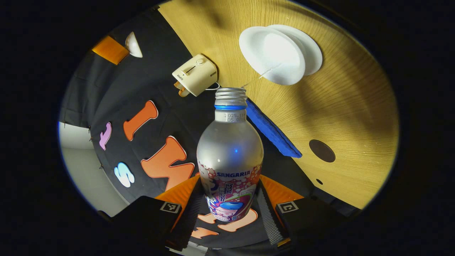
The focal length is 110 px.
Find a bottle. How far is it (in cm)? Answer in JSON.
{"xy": [229, 153], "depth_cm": 8.6}
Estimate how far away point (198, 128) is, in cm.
53.8
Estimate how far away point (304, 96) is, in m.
0.175
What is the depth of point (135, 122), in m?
0.514
